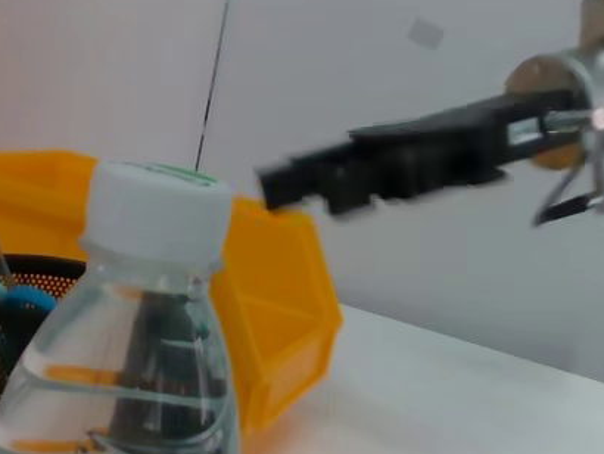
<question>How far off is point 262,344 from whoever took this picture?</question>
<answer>Approximately 53.8 centimeters.</answer>
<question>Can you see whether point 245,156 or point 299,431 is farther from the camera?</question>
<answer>Point 245,156.</answer>
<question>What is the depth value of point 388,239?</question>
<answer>Approximately 85.2 centimeters.</answer>
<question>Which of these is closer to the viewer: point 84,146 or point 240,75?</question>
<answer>Point 84,146.</answer>
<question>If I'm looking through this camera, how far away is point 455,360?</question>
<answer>Approximately 72.6 centimeters.</answer>
